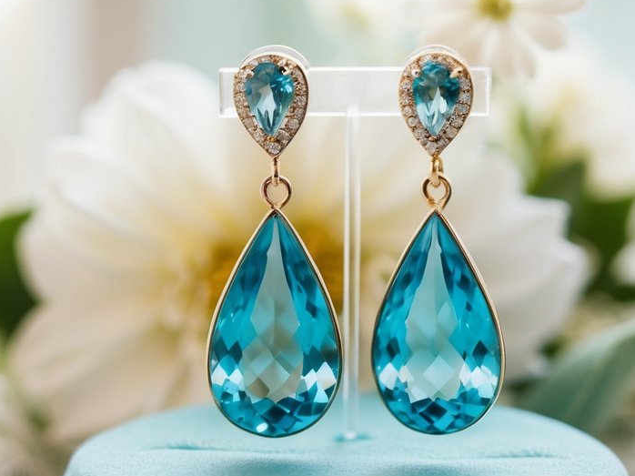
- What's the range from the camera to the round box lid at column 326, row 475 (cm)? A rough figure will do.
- 19 centimeters
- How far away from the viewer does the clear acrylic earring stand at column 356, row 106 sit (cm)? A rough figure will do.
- 20 centimeters
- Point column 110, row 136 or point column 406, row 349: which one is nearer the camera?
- point column 406, row 349
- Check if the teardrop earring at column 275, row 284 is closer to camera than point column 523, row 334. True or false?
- true
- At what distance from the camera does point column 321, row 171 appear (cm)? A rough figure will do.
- 23 centimeters
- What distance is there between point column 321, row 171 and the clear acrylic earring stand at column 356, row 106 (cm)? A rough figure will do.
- 2 centimeters
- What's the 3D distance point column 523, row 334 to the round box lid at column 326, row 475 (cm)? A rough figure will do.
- 5 centimeters
